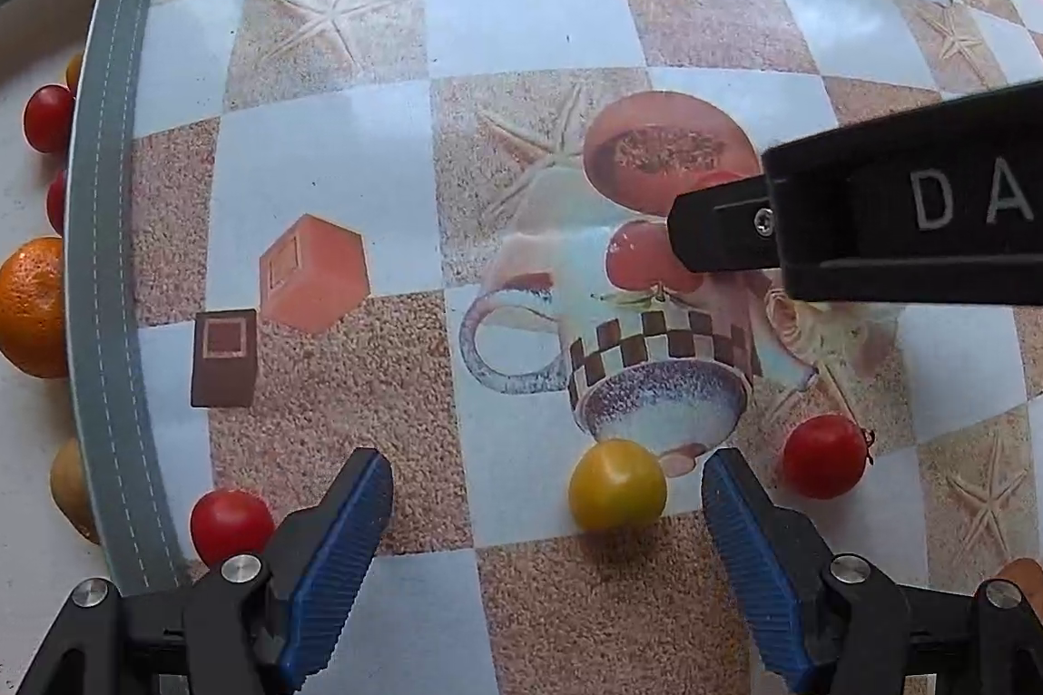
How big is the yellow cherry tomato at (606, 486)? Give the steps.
True size: about 2.2 cm
Opposite edges: (567, 493), (665, 477)
Size in the image = sqrt((665 - 567)^2 + (493 - 477)^2) = 99 px
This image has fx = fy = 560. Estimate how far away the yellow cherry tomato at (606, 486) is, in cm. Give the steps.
Distance from the camera = focal length * true size / size in the image = 560 * 2.2 / 99 = 12.4 cm
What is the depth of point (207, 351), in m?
0.126
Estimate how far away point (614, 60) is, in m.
0.158
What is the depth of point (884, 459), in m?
0.137
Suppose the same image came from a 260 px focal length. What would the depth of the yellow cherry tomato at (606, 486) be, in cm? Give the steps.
Distance from the camera = focal length * true size / size in the image = 260 * 2.2 / 99 = 5.8 cm
